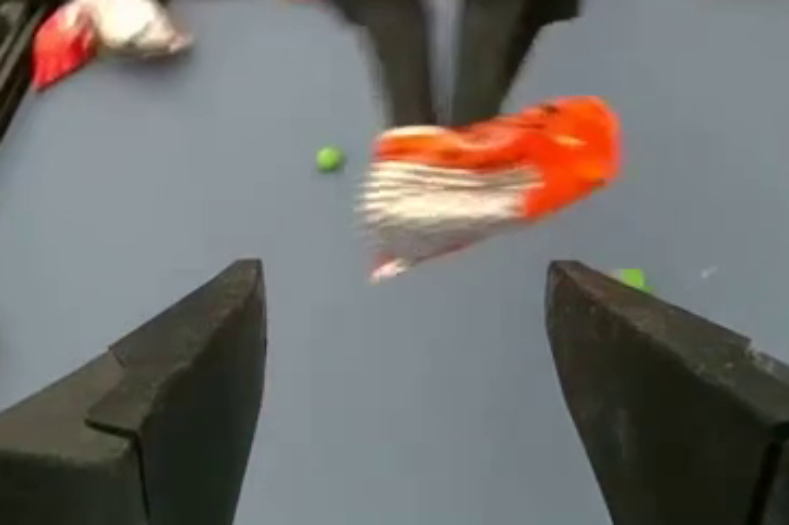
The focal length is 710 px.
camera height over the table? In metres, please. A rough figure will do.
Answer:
0.27
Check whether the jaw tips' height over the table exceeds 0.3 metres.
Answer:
No
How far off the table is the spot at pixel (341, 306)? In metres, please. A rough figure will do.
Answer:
0.00
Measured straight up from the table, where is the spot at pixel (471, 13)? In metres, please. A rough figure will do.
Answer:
0.16
